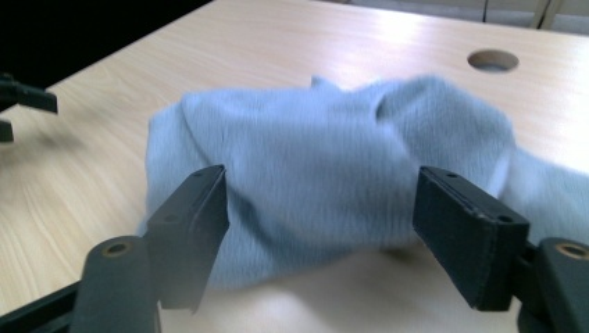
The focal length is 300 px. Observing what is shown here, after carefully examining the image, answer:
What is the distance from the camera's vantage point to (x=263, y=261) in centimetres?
20.2

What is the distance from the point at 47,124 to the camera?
0.412m

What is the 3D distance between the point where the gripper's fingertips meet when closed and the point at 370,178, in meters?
0.053

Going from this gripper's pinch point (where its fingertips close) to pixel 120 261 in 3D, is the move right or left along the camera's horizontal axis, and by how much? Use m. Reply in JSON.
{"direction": "left", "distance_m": 0.043}

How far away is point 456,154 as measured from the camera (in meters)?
0.168

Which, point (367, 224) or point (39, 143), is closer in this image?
point (367, 224)

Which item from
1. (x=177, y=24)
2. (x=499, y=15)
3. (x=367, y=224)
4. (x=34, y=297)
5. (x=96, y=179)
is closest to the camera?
(x=367, y=224)

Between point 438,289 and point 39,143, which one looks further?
point 39,143

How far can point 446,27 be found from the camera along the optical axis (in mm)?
398

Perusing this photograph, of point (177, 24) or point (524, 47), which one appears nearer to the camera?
point (524, 47)

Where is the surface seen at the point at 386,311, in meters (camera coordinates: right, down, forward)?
(0.057, 0.089, 0.184)

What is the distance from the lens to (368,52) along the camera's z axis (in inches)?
15.38

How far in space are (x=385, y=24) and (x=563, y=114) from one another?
0.256m

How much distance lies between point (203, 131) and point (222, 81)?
231 millimetres

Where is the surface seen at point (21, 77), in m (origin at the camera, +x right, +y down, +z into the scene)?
(-0.675, -0.221, 0.744)

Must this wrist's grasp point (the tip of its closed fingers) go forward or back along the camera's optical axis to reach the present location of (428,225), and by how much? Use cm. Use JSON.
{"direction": "back", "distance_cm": 2.4}

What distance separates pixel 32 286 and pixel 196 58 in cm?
34.9

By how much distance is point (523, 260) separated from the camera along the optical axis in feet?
0.210

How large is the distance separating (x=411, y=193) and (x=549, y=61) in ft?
0.966

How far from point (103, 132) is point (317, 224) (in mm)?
331

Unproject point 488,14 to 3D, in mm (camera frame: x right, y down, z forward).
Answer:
(808, -632, 1246)

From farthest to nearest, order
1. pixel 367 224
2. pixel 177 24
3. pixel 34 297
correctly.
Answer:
pixel 177 24, pixel 34 297, pixel 367 224

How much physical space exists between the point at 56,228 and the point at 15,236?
0.129ft

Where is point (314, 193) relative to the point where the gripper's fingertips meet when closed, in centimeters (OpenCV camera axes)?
(0.3, 0.9, 5.7)

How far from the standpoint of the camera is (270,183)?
178 millimetres

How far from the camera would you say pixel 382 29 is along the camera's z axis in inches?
16.65

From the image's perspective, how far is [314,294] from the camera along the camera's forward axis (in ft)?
0.647
